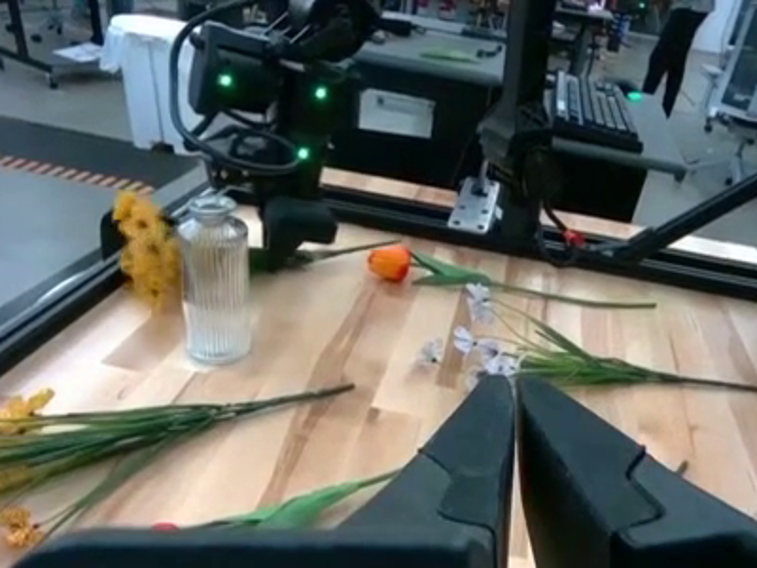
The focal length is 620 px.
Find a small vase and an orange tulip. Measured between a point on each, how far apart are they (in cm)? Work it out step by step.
Small vase: at (212, 231), depth ≈ 45.9 cm
Orange tulip: at (388, 260), depth ≈ 65.3 cm
Difference in the image plane ≈ 11.1 cm
Depth difference = 65.3 - 45.9 = 19.4 cm
Total distance = sqrt(difference in the image plane^2 + depth difference^2) = sqrt(11.1^2 + 19.4^2) = 22.4 cm
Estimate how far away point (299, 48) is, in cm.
52.5
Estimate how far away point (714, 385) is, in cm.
58.3
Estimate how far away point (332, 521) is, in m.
0.388
